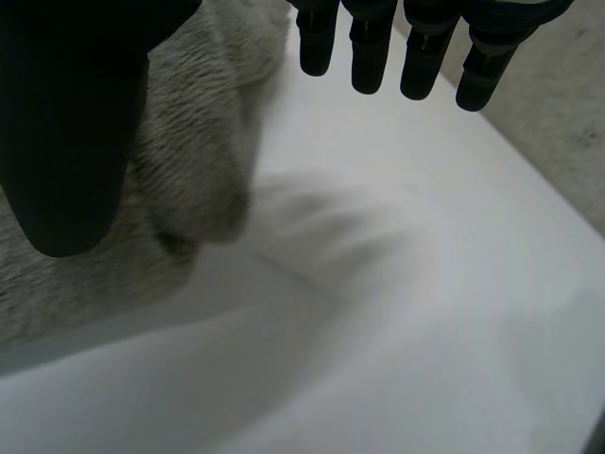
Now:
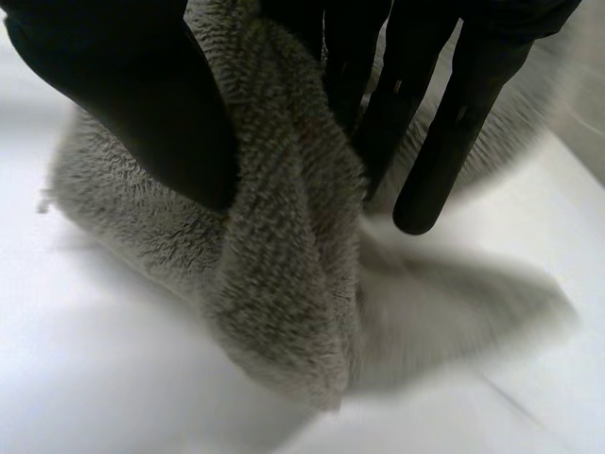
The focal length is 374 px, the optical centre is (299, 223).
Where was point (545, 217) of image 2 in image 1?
[387, 107]
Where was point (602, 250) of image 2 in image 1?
[449, 140]
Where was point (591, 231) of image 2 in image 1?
[439, 124]
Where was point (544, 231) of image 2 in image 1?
[381, 119]
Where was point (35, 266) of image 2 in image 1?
out of view
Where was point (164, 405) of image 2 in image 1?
out of view
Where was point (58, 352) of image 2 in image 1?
out of view
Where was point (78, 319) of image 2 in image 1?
out of view
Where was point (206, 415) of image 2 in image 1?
out of view
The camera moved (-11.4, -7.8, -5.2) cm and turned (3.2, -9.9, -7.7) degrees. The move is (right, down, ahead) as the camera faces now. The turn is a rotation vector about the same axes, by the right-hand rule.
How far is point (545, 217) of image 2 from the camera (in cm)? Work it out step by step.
In image 1: (387, 107)
Lens distortion: small
With the camera's turn undone = (387, 107) rotated by (-3.2, 9.9, 7.7) degrees = (471, 141)
Shift in y = 141 - 217 = -76 px
Pixels from centre = 141 - 223 = -82 px
Depth = (focal length × move down - pixels from centre × move ahead) / shift = (374 × (-7.8) - (-82) × (-5.2)) / (-76) = (-2917.2 - 426.4) / (-76) = -3343.6 / (-76) = 44.0 cm
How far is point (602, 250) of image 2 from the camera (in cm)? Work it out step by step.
In image 1: (449, 140)
Lens distortion: small
With the camera's turn undone = (449, 140) rotated by (-3.2, 9.9, 7.7) degrees = (538, 182)
Shift in y = 182 - 250 = -68 px
Pixels from centre = 182 - 223 = -41 px
Depth = (focal length × move down - pixels from centre × move ahead) / shift = (374 × (-7.8) - (-41) × (-5.2)) / (-68) = (-2917.2 - 213.2) / (-68) = -3130.4 / (-68) = 46.0 cm
